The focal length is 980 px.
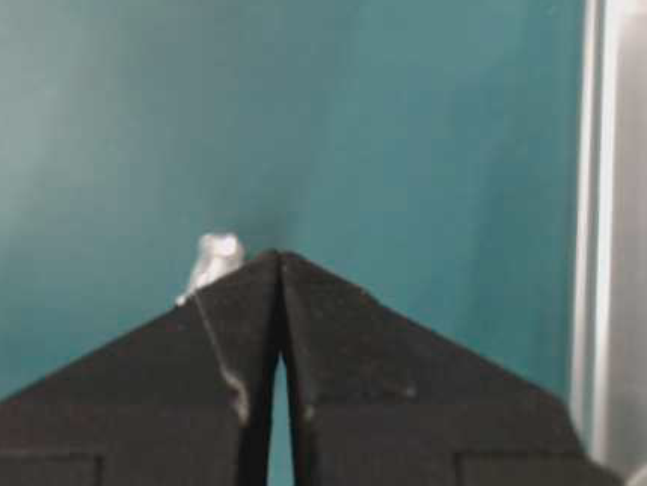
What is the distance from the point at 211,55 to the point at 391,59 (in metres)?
0.045

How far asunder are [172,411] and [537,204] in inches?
6.41

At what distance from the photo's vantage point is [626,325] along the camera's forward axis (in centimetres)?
19.6

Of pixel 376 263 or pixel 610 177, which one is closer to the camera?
pixel 610 177

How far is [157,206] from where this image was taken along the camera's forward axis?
234 millimetres

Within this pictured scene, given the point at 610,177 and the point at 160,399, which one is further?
the point at 610,177

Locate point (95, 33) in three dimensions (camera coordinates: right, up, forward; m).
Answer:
(-0.058, 0.053, 0.247)

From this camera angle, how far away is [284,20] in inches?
9.70

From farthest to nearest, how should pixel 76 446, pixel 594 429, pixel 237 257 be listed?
pixel 237 257 → pixel 594 429 → pixel 76 446

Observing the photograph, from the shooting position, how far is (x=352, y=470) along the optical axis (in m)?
0.078

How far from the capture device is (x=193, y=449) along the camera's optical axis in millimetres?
78

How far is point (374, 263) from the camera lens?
0.749ft

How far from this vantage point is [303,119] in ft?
0.784

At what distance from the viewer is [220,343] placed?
0.101 metres

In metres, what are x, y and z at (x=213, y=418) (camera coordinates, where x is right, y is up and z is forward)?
(-0.009, -0.015, 0.082)

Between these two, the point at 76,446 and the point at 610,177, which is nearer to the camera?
the point at 76,446

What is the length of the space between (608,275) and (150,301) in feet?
0.334

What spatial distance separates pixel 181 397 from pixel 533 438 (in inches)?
1.19

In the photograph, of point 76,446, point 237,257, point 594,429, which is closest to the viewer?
point 76,446

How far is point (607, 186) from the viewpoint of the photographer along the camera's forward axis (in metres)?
0.203

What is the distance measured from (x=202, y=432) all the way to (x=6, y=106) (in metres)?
0.183

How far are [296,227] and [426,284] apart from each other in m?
0.033

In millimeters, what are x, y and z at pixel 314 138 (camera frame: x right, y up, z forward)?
(-2, 25, 237)
